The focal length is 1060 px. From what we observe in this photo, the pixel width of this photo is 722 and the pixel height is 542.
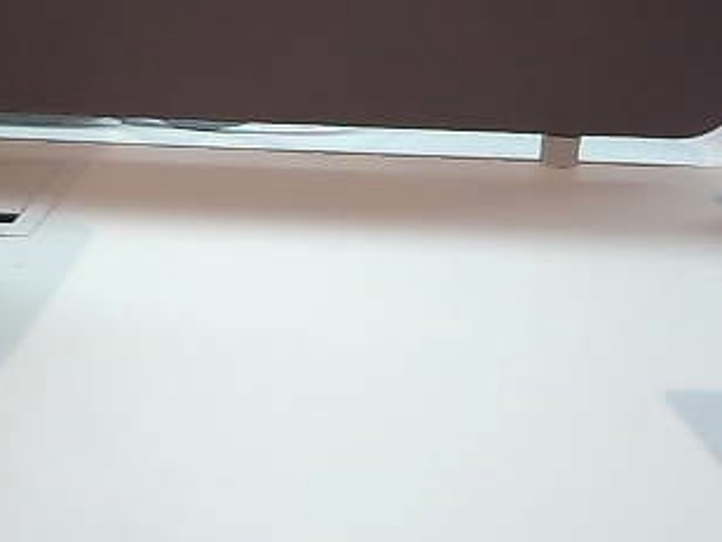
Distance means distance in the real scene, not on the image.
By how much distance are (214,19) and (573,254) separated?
25.7 centimetres

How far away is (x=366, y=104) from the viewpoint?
66.5cm

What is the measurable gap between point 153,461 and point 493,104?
34.9cm

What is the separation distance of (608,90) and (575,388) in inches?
9.90

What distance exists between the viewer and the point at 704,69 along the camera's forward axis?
64.0 cm

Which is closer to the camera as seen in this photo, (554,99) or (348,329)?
(348,329)

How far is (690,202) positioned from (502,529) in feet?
1.072

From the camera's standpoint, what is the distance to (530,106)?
2.159 feet

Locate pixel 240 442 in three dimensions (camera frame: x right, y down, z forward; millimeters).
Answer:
(-47, 67, 415)

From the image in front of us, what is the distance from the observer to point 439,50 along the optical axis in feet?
2.113

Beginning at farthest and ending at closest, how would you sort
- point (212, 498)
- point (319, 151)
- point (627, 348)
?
point (319, 151)
point (627, 348)
point (212, 498)

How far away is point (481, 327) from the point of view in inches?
19.90

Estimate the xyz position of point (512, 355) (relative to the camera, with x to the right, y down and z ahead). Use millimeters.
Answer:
(66, 37, 483)

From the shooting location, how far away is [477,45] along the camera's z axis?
641 millimetres

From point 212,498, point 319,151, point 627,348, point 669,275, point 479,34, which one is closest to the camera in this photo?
point 212,498

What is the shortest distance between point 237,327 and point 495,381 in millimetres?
120

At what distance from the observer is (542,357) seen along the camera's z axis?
484 mm

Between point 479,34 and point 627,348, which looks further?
point 479,34

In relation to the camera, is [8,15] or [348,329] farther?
[8,15]

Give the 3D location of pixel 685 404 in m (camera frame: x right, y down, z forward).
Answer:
(0.131, 0.054, 0.454)

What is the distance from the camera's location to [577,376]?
1.545 feet

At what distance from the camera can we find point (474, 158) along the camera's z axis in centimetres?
70.5

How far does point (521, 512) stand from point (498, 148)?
0.369 meters
